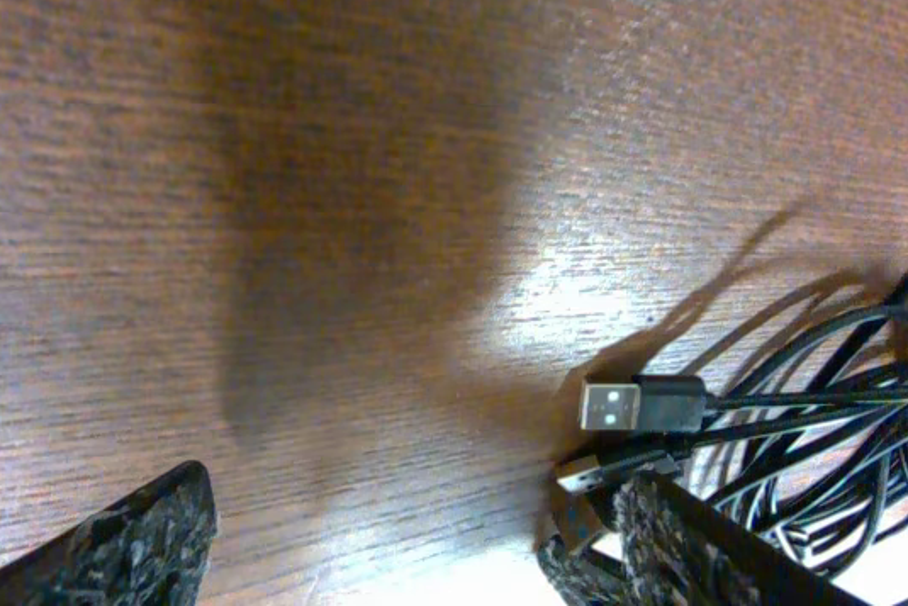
> Does the USB plug at (616, 406) appear on the right-hand side relative to the gripper?
Yep.
> How much reach is still needed along the approach axis to get level with the USB plug at (616, 406)? (in millimeters)
I'd say 43 millimeters.
